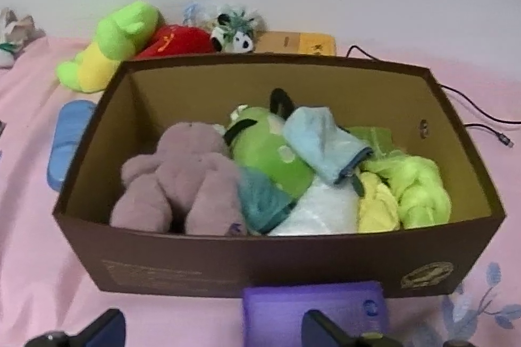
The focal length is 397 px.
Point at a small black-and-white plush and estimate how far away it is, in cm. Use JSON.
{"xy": [236, 35], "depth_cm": 52.6}
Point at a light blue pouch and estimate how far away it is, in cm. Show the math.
Pixel: (326, 142)
Opposite edges: (290, 114), (354, 170)
Size in the image = √((354 − 290)² + (170 − 114)²) = 85 px
Actual size ≈ 6.9 cm
Distance = focal length × actual size ÷ size in the image = 397 × 6.9 ÷ 85 = 32.2 cm
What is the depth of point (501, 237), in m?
0.339
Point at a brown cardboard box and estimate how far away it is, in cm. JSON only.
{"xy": [263, 264], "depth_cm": 25.3}
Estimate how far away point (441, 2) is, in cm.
47.7
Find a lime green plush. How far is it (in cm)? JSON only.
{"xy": [112, 43], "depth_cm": 48.3}
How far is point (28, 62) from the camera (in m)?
0.610
